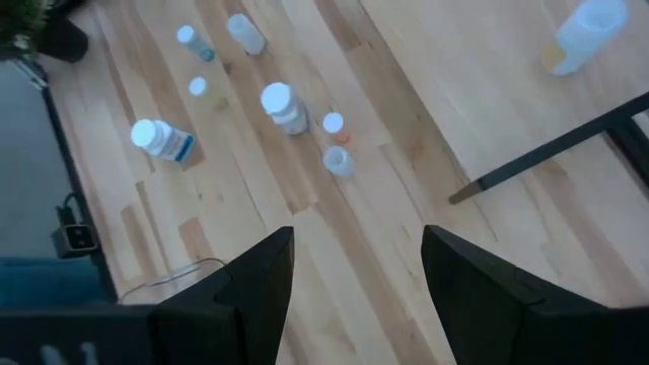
If I put my fingers on the right side of the white bottle @ <167, 142>, from the camera's view, are they between the white bottle @ <167, 142> and the small pale translucent bottle @ <595, 21>?
Answer: Yes
Which direction should the small pale translucent bottle @ <595, 21> be pushed, away from the camera or toward the camera, so it ends up the same distance from the lens as the white bottle @ <167, 142>?
Answer: Away from the camera
Looking at this photo's reflection in a mirror, which side of the picture is the small pale translucent bottle @ <595, 21> on, left or right?
Answer: Left
With y measured upward from the image's bottom edge, is the y of the small pale translucent bottle @ <595, 21> less than the y of the white bottle @ <167, 142>?
Answer: No
